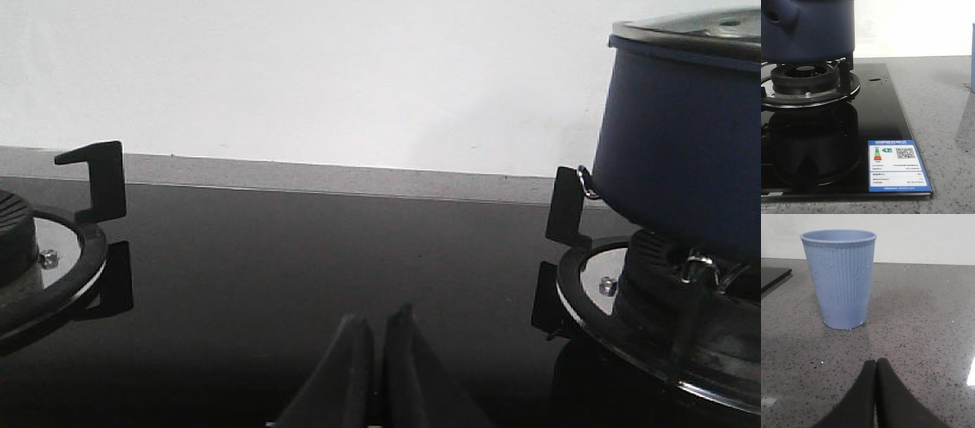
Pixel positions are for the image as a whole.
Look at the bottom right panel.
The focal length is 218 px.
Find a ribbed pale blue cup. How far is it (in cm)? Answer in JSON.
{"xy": [840, 278], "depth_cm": 23.0}
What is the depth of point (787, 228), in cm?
53.3
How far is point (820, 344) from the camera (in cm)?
24.4
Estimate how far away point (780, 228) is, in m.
0.534
